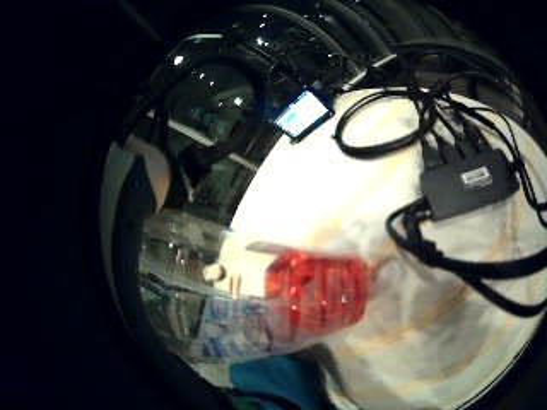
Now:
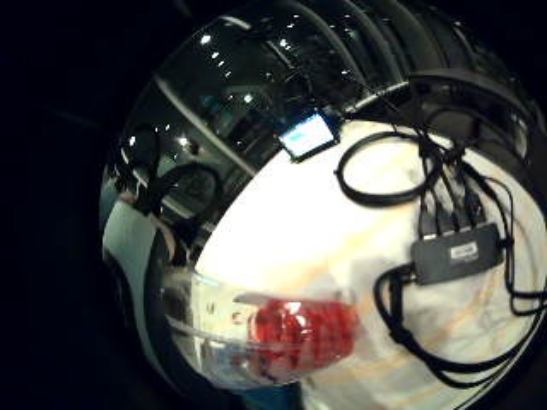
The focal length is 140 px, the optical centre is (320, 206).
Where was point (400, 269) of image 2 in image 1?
[413, 205]
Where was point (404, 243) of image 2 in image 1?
[411, 184]
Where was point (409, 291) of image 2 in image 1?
[427, 230]
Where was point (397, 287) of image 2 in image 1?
[414, 225]
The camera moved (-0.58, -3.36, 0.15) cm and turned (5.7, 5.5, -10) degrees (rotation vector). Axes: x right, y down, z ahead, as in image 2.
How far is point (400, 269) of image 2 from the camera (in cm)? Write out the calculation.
Match in image 1: (413, 205)
Lens distortion: too large to triangulate
Depth ≈ 10.2 cm
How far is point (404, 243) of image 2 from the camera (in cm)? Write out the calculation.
Match in image 1: (411, 184)
Lens distortion: too large to triangulate
Depth ≈ 12.8 cm
